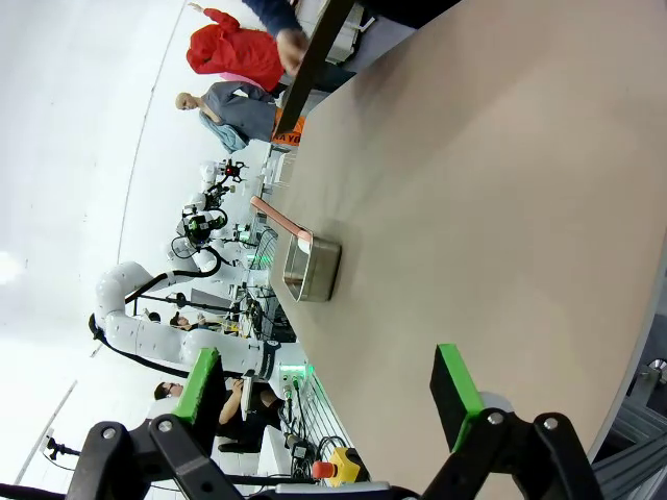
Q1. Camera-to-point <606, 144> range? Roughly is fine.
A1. Approximately 0.2 m.

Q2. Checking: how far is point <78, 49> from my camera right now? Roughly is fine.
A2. Approximately 3.3 m.

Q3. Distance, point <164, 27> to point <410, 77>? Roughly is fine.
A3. Approximately 4.5 m.

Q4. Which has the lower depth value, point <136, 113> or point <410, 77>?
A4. Point <410, 77>.

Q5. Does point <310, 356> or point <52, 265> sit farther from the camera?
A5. Point <52, 265>.

